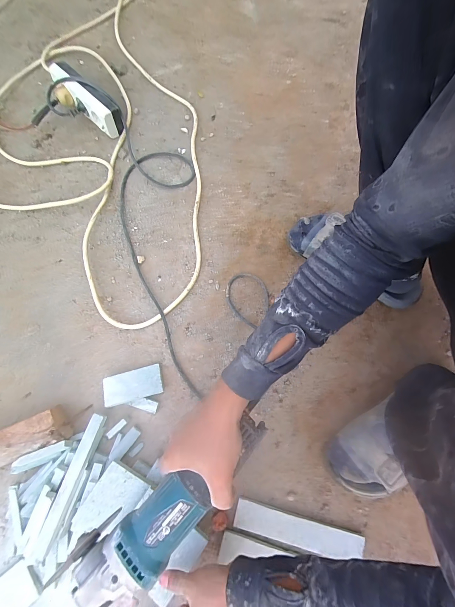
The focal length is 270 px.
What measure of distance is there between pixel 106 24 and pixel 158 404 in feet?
3.054

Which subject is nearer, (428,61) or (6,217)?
(428,61)

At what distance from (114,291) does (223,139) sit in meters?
0.425

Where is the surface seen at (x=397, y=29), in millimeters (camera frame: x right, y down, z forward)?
(120, -194, 193)

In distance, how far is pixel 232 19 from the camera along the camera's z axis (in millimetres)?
714

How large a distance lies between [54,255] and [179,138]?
37.9cm

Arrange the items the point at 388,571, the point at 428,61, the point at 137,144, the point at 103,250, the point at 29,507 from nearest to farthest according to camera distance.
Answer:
the point at 428,61 < the point at 388,571 < the point at 29,507 < the point at 103,250 < the point at 137,144

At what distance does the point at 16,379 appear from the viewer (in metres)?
0.507

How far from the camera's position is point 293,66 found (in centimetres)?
68.0

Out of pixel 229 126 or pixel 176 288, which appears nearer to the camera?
pixel 176 288

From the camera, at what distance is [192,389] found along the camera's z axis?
49.2cm

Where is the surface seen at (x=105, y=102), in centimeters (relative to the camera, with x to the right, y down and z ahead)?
(-26.3, -43.1, 58.3)

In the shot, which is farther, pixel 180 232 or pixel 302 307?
pixel 180 232

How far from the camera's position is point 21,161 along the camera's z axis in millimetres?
619

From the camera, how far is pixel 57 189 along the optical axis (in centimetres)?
60.5

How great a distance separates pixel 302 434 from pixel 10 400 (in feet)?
1.743

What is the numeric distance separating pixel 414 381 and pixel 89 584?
410 mm

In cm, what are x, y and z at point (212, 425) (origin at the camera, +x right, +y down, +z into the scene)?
(-1.5, 12.3, 27.4)

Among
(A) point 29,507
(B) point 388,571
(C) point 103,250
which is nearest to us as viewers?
(B) point 388,571

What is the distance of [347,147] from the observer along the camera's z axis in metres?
0.618

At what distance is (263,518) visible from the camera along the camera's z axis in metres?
0.434

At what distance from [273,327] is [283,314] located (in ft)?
0.056

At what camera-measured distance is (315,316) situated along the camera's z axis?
26.8 cm
